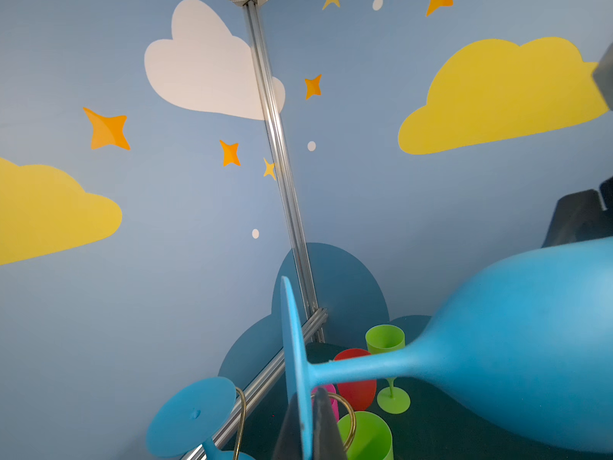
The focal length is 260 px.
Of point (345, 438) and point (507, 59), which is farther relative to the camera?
point (507, 59)

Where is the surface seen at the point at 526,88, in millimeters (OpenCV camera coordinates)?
(405, -239, 504)

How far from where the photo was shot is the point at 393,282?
718 mm

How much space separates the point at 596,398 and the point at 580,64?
61.7cm

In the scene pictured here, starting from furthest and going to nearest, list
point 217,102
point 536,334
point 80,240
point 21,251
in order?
point 217,102, point 80,240, point 21,251, point 536,334

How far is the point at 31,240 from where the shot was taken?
0.33 metres

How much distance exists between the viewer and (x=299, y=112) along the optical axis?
0.74 m

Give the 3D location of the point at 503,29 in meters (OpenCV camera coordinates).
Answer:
(0.355, -0.334, 0.505)

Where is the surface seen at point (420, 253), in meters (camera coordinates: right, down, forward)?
(0.293, 0.060, 0.664)

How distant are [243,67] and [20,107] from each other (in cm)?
47.1

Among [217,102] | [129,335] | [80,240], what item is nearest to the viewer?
[80,240]

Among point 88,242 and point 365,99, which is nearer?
point 88,242

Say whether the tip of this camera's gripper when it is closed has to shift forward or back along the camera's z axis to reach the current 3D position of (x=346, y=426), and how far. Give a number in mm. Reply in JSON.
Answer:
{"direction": "forward", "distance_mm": 276}

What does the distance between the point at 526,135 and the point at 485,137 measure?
2.61 inches

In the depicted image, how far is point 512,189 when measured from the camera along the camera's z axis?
1.787 feet

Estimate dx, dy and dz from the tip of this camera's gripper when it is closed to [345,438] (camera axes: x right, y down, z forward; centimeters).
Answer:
(5.8, 22.5, 26.3)

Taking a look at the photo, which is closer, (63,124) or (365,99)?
(63,124)

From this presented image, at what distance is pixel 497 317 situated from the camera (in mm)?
92

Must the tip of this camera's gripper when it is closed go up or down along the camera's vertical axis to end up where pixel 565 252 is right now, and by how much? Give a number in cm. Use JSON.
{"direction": "up", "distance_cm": 5.2}

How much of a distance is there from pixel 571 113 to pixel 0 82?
0.85 m

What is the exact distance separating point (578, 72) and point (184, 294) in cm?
79.6

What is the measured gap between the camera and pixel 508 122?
0.53 meters

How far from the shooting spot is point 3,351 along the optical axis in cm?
29.9

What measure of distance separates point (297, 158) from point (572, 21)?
572mm

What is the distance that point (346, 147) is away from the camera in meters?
0.69

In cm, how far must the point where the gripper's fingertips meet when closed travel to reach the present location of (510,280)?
9.2

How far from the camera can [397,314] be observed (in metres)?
0.73
